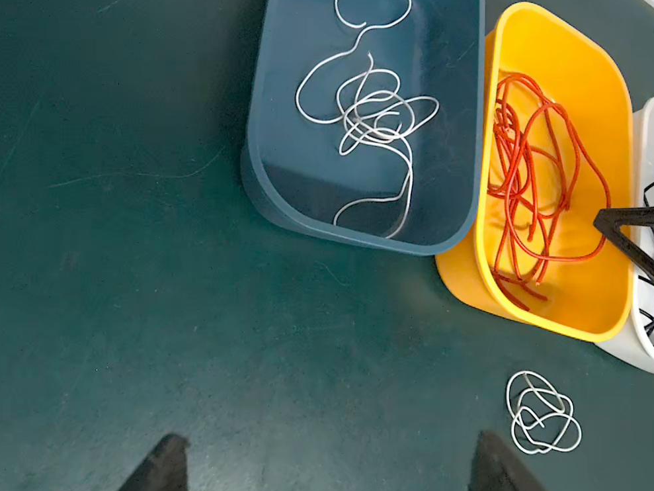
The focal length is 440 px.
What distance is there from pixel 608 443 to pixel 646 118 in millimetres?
278

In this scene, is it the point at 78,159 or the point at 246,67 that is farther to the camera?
the point at 246,67

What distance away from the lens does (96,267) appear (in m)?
0.26

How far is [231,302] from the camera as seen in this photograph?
0.29 m

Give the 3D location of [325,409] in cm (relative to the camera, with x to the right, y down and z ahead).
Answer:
(-0.1, 10.2, 30.5)

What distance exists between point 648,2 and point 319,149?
1.727 feet

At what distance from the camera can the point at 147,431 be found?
0.26 metres

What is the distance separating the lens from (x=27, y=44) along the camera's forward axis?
25.3cm

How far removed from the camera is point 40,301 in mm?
244

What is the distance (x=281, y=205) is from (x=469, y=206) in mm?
135

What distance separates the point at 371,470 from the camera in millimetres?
313

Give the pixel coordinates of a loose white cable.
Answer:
(541, 411)

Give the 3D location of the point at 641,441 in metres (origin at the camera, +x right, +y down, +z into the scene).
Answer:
(0.298, 0.172, 0.432)

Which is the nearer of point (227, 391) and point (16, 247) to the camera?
point (16, 247)

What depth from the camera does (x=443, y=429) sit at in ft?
1.12

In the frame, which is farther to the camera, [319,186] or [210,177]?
[319,186]

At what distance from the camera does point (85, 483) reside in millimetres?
244

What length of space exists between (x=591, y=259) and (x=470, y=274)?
152mm
